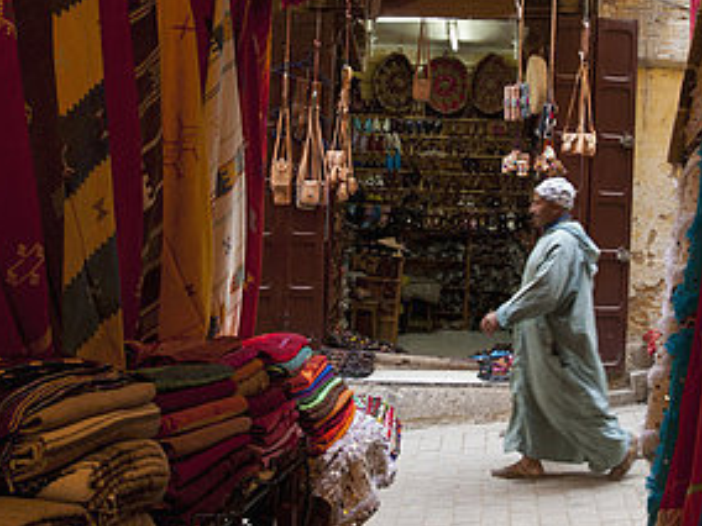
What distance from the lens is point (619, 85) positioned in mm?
7648

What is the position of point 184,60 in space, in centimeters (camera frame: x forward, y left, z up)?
(253, 47, 57)

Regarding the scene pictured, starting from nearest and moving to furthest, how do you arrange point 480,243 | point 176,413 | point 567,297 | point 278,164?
1. point 176,413
2. point 567,297
3. point 278,164
4. point 480,243

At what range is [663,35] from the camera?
305 inches

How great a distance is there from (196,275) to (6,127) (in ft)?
3.43

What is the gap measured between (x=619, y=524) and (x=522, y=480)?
1.05 m

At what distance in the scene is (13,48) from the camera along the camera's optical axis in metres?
1.61

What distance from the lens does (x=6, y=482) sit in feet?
4.11

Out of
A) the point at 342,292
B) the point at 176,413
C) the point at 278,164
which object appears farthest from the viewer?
the point at 342,292

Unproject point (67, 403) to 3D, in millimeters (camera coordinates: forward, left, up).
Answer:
(1372, 411, -202)

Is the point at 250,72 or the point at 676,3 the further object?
the point at 676,3

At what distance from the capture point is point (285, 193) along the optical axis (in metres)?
7.28

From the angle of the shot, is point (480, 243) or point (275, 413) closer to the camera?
point (275, 413)

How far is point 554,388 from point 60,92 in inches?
176

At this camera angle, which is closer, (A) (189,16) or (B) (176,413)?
(B) (176,413)

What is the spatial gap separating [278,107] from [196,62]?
5664mm

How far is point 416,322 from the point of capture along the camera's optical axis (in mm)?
11115

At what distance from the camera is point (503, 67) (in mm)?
8877

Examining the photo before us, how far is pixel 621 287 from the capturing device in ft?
25.2

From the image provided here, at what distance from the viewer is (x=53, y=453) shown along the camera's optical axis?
1.30 metres

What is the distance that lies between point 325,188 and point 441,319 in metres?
4.25

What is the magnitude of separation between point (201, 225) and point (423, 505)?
316 centimetres

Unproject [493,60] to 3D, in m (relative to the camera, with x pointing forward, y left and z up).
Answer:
(8.87, -1.41, 2.01)
